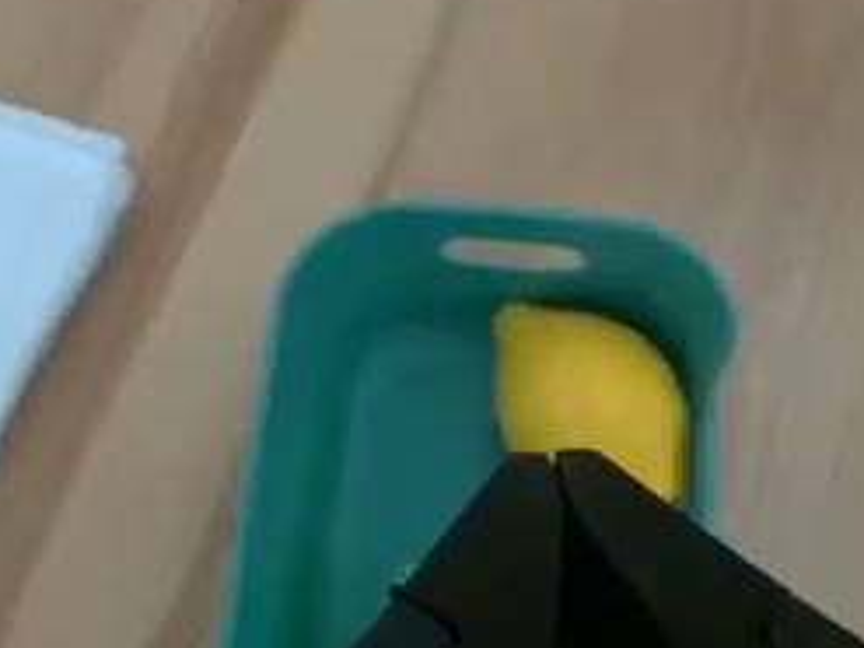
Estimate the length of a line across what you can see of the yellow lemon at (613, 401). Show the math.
Real span ≈ 4.7 cm
Endpoints: (498, 363), (688, 427)
Apparent span = sqrt((688 - 498)^2 + (427 - 363)^2) = 200 px
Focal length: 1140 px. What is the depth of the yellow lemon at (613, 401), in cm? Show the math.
Distance from the camera = focal length * real span / apparent span = 1140 * 4.7 / 200 = 26.8 cm
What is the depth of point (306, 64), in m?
0.340
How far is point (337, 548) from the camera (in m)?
0.290
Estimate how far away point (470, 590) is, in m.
0.074
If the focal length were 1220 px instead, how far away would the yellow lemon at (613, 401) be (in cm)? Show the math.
Distance from the camera = focal length * real span / apparent span = 1220 * 4.7 / 200 = 28.7 cm
